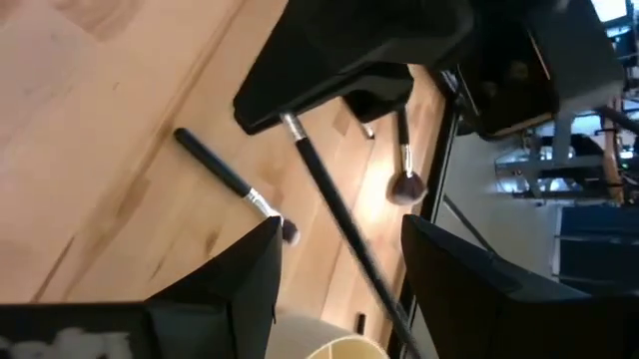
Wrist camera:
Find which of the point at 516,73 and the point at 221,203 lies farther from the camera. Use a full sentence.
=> Between the point at 516,73 and the point at 221,203, the one lying at greater depth is the point at 221,203.
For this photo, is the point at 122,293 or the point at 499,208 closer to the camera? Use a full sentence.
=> In the comparison between the point at 122,293 and the point at 499,208, the closer to the camera is the point at 122,293.
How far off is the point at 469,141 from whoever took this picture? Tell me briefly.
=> The depth of the point at 469,141 is 2661 mm.
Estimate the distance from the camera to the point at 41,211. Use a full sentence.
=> Looking through the camera, the point at 41,211 is about 187 mm away.
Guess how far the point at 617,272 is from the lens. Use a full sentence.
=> In this image, the depth of the point at 617,272 is roughly 3735 mm.
